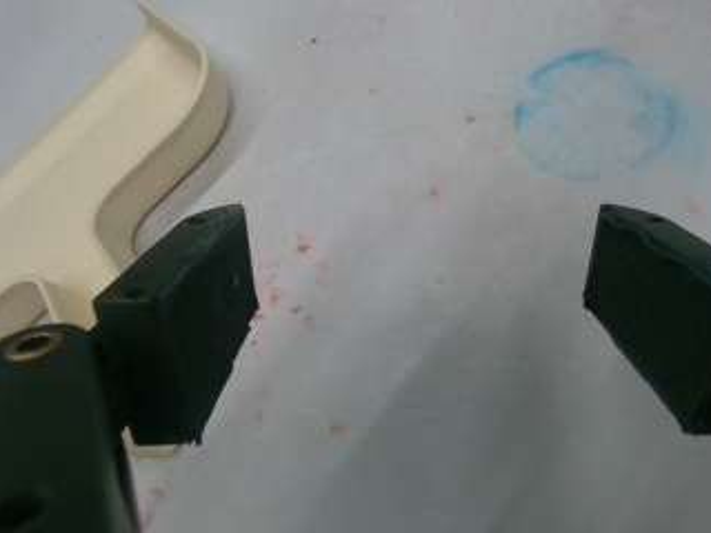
Where in the image do you see the faint blue circle, and how far from the camera (in inches)? (594,112), 5.5 inches
